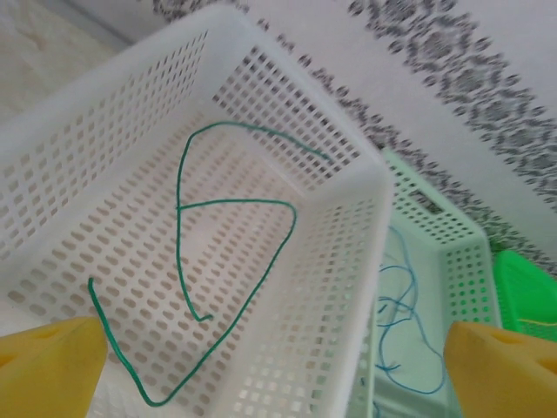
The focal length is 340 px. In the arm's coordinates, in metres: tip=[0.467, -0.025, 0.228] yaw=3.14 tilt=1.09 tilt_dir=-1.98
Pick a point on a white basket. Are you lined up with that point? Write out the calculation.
White basket: at (374, 174)
Where the gripper would land if lowered vertically: (95, 372)
Error right in the image: about 0.227 m
Error up in the image: about 0.211 m
Image right, in the arm's axes = (cos(yaw), sin(yaw)) = (cos(3.14), sin(3.14)) = (-1.000, 0.002)
Image up, in the arm's axes = (-sin(yaw), cos(yaw)) = (-0.002, -1.000)
Move = error right * image right + error up * image up = 0.227 * (-1.000, 0.002) + 0.211 * (-0.002, -1.000) = (-0.227, -0.211) m
New position = tip + move = (0.467, -0.025) + (-0.227, -0.211) = (0.240, -0.236) m
Distance to move = sqrt((-0.227)^2 + (-0.211)^2) = 0.310 m
Lined up (within 0.02 m)? 0.310 >= 0.02, so no
